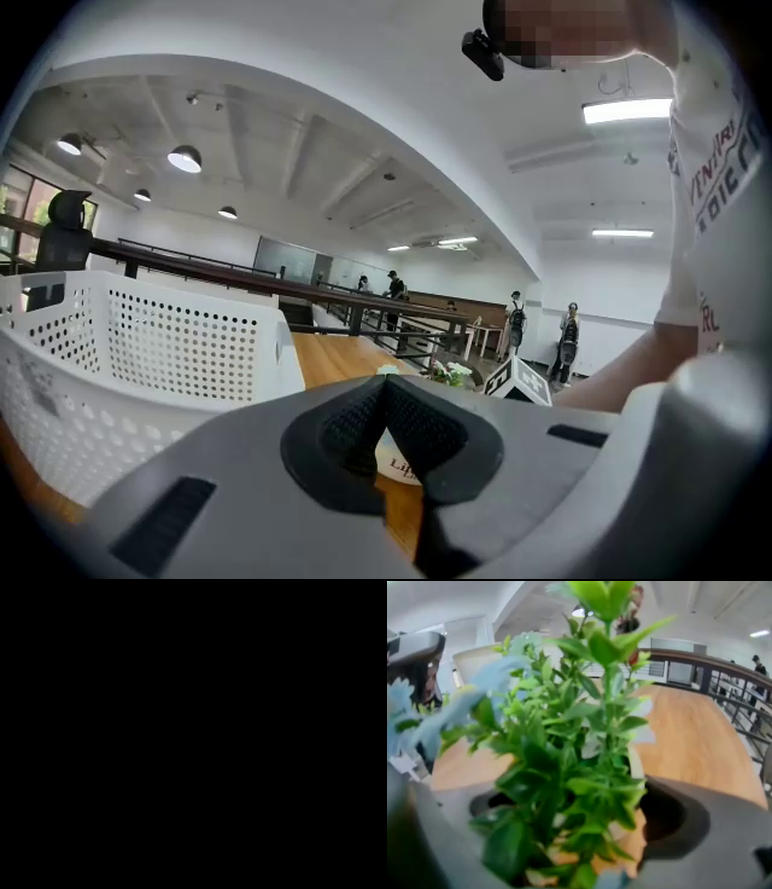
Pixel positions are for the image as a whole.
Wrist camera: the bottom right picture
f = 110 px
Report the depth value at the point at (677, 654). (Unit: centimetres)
45.5 cm.
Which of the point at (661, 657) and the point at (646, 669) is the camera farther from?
The point at (646, 669).
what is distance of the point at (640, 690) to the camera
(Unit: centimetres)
51.2 cm.
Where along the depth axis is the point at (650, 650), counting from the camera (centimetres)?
55.5 cm.
